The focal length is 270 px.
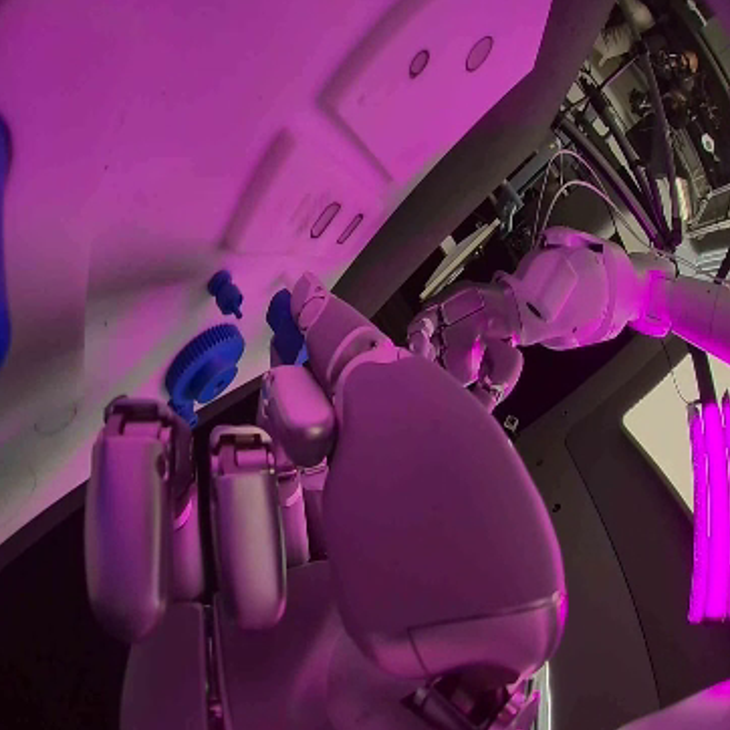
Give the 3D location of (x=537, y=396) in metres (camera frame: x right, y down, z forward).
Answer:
(1.907, 0.237, 2.672)

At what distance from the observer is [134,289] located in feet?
0.270

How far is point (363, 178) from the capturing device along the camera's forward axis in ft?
0.508

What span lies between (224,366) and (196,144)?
120 millimetres

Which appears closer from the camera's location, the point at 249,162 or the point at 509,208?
the point at 249,162

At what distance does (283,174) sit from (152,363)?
107 mm

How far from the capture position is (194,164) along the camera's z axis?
0.235ft

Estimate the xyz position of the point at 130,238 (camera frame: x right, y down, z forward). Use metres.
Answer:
(-0.077, -0.036, 0.068)

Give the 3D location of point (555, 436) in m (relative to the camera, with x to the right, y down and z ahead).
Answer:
(1.869, 0.514, 2.258)

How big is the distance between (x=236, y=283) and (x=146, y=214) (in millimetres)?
77

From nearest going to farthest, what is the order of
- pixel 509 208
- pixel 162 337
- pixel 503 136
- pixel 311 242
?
pixel 162 337, pixel 311 242, pixel 503 136, pixel 509 208

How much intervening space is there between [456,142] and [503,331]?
0.147 meters

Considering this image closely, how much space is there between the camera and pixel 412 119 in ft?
0.437

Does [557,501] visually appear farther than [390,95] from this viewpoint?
Yes

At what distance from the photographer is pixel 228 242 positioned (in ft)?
0.369

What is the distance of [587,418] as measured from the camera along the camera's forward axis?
2.051 m

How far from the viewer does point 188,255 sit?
98 millimetres

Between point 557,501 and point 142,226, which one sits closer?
point 142,226

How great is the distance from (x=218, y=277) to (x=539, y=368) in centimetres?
316.2

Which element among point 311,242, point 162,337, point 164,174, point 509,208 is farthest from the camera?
point 509,208

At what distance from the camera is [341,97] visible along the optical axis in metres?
0.092

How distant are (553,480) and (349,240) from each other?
8.170 ft

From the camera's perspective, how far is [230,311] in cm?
12.8
